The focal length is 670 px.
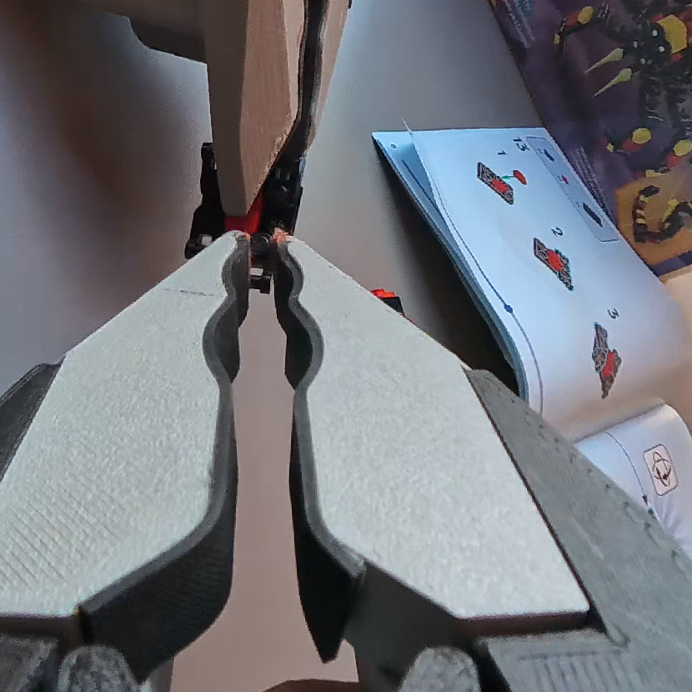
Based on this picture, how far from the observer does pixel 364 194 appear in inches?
9.09

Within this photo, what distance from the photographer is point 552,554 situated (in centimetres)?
7.5

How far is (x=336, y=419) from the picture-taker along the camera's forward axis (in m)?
0.09

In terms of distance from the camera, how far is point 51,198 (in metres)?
0.17

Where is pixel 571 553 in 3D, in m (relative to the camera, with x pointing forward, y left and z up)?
(0.076, -0.023, -0.021)

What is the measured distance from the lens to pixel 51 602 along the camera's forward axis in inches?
2.50

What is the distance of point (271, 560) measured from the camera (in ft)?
0.57

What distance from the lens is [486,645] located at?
66 millimetres

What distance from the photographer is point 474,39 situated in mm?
296
